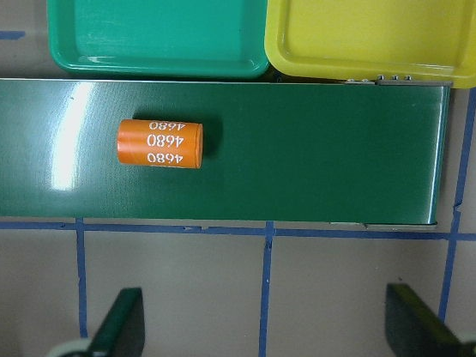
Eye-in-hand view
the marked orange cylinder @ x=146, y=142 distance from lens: 0.391 m
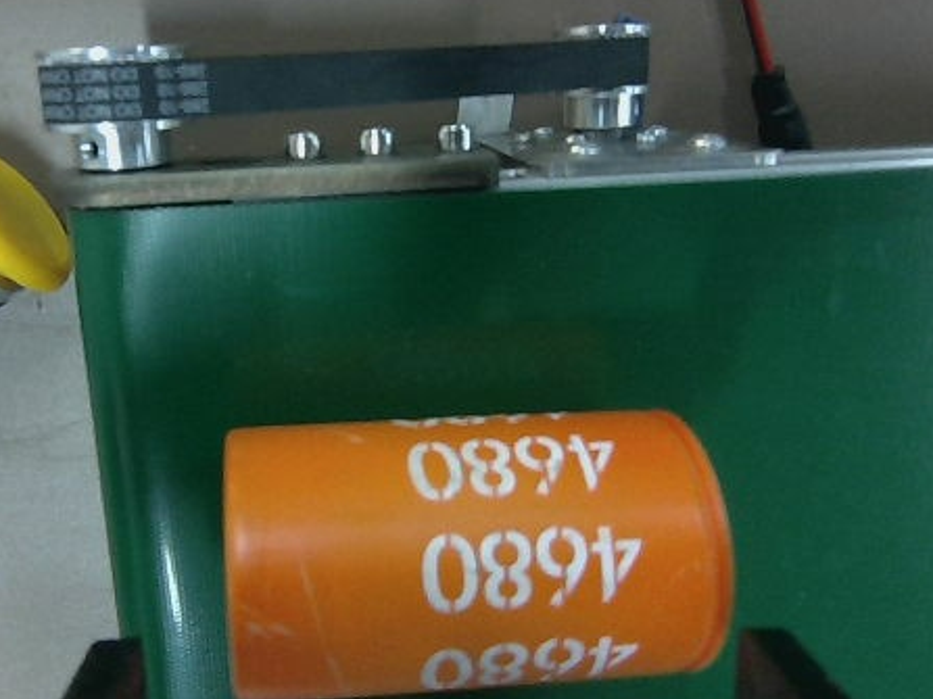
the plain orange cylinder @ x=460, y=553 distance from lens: 0.151 m
